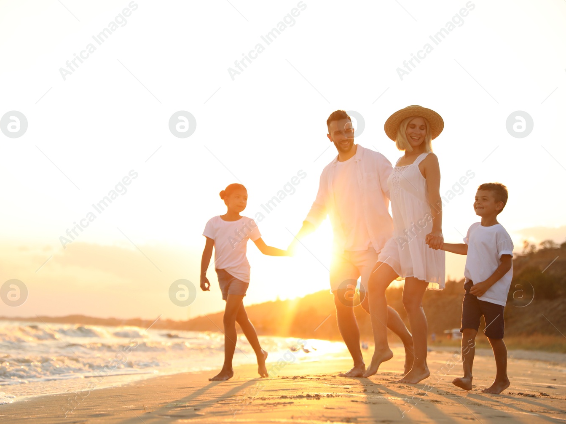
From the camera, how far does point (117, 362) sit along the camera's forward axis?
32.9 feet

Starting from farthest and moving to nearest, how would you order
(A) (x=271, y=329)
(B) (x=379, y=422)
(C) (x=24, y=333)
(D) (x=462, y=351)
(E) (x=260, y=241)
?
(A) (x=271, y=329)
(C) (x=24, y=333)
(E) (x=260, y=241)
(D) (x=462, y=351)
(B) (x=379, y=422)

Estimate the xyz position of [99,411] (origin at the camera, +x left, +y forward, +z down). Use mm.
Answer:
(1208, 3254, 1317)

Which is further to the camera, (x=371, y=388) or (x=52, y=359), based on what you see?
(x=52, y=359)

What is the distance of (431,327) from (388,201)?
37.6 meters

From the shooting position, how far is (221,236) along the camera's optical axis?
596 centimetres

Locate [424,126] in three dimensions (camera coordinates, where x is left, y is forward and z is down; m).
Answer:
(-1.27, 4.52, -0.77)

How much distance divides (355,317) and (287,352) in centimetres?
1006

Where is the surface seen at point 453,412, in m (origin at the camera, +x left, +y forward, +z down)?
(-0.93, 2.77, 1.10)

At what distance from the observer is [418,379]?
4.07 m

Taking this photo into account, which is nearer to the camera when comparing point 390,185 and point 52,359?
point 390,185

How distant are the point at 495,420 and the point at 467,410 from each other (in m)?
0.26

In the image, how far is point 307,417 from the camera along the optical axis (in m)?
2.54

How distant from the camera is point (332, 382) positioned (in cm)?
400

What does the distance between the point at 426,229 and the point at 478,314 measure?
35.8 inches

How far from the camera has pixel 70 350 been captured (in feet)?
41.5

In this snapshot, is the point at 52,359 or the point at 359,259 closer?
the point at 359,259

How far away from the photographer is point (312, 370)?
6830 mm

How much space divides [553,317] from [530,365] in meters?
17.6

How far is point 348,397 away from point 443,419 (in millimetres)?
686

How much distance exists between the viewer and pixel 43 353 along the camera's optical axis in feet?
36.4

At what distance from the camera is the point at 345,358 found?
9701 mm

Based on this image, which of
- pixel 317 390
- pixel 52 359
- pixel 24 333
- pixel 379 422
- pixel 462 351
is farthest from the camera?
pixel 24 333
